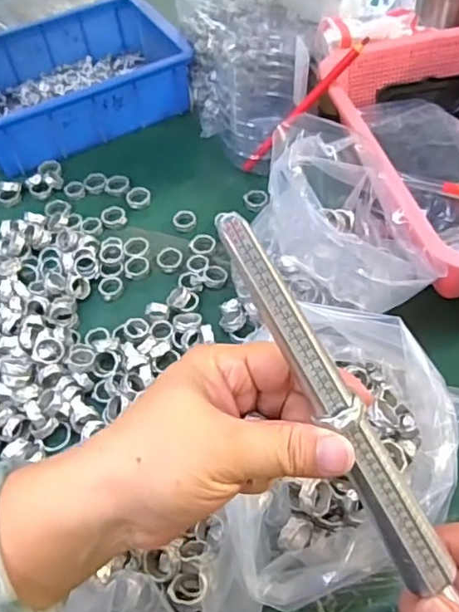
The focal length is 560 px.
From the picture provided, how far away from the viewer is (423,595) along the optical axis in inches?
9.51

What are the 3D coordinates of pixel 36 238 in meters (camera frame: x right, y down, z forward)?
(-0.178, -0.062, 0.518)

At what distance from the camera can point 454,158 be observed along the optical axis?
502 mm

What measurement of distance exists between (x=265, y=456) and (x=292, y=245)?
0.755 feet

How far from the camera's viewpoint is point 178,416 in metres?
0.221

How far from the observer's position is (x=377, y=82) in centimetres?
56.7

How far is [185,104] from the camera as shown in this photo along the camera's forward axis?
638 millimetres

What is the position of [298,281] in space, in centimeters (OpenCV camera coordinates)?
(5.3, -1.8, 42.5)

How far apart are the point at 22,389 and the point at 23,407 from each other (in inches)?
0.76

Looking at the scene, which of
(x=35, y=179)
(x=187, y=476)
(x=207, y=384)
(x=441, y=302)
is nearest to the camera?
(x=187, y=476)

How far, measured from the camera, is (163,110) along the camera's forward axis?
2.057ft

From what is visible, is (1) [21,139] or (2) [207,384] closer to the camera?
(2) [207,384]

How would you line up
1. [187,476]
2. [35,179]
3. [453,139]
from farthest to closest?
1. [35,179]
2. [453,139]
3. [187,476]

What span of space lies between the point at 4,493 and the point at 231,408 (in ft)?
0.317

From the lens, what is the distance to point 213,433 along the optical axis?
0.713ft

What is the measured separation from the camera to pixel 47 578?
226 millimetres

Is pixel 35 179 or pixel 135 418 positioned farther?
pixel 35 179

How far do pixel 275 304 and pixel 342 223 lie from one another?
236mm

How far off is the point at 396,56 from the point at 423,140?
111 millimetres

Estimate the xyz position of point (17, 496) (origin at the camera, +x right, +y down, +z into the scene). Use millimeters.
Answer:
(-84, 75, 223)

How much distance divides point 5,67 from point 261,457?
24.50 inches

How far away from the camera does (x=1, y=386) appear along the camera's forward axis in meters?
0.420

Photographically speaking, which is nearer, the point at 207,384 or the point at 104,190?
the point at 207,384
